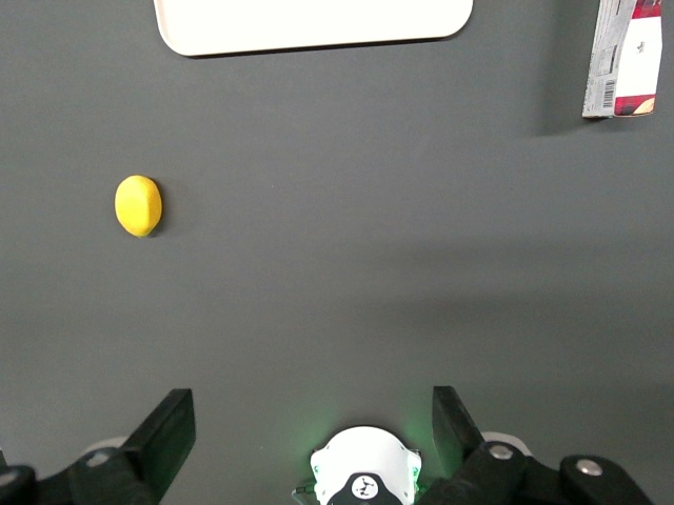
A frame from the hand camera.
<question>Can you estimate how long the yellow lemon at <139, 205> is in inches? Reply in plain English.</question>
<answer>I make the yellow lemon at <139, 205> about 3.4 inches.</answer>
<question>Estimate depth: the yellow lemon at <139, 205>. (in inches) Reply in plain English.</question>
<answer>Close to 21.7 inches.</answer>
